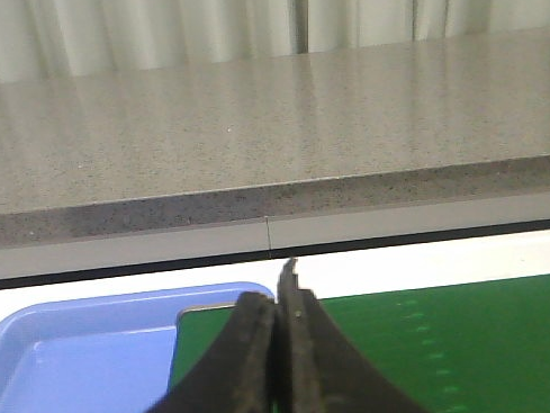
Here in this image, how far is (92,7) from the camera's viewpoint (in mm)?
1136

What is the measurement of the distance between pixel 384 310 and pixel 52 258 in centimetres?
38.7

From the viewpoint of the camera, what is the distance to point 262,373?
9.2 centimetres

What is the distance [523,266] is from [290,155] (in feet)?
0.923

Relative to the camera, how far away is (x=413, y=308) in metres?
0.426

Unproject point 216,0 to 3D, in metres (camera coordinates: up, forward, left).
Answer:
(0.416, 1.113, 0.118)

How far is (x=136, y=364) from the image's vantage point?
1.633ft

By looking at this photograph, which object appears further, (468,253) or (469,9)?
(469,9)

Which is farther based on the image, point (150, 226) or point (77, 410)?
point (150, 226)

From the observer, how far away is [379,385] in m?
0.079

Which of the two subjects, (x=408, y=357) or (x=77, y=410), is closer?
(x=408, y=357)

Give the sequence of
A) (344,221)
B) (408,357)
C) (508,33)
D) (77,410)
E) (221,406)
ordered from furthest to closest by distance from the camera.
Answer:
(508,33), (344,221), (77,410), (408,357), (221,406)

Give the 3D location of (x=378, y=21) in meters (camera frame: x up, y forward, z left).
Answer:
(0.385, 1.151, -0.216)

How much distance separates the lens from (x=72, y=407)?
459mm

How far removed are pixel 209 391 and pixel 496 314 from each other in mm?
376

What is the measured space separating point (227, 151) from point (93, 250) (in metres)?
0.200

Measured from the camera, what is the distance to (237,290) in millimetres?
536

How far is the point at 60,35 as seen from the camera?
1.130 m

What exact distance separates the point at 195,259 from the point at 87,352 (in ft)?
0.537

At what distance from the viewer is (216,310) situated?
443 mm

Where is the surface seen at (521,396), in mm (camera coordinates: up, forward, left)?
(-116, 341, -151)

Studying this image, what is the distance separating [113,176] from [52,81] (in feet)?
1.996

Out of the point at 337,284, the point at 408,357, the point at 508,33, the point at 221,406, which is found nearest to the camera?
the point at 221,406
